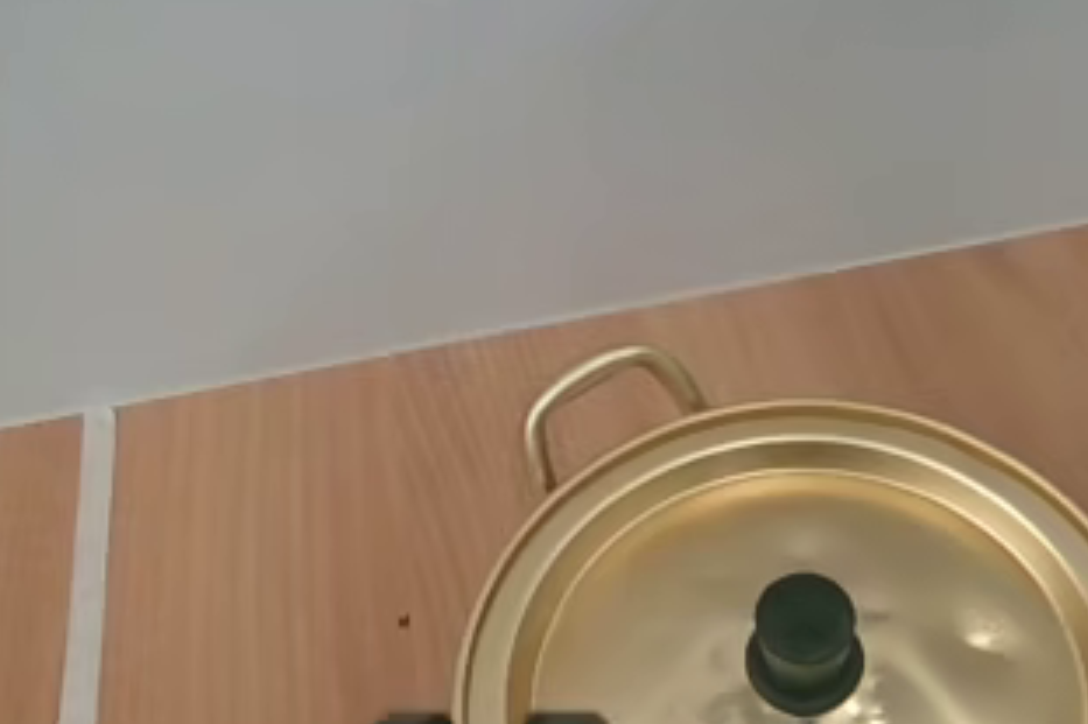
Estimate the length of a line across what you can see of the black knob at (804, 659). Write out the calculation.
Actual span ~ 3.5 cm
Edges: (804, 571), (804, 718)
Span in the image = 718 - 571 = 147 px
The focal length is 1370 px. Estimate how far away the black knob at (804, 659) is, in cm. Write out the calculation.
Distance from the camera = focal length * actual span / span in the image = 1370 * 3.5 / 147 = 32.6 cm
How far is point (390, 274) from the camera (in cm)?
47.2
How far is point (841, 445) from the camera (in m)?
0.368
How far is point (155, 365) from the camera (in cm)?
48.6
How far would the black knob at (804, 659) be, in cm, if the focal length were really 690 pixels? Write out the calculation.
Distance from the camera = focal length * actual span / span in the image = 690 * 3.5 / 147 = 16.4 cm
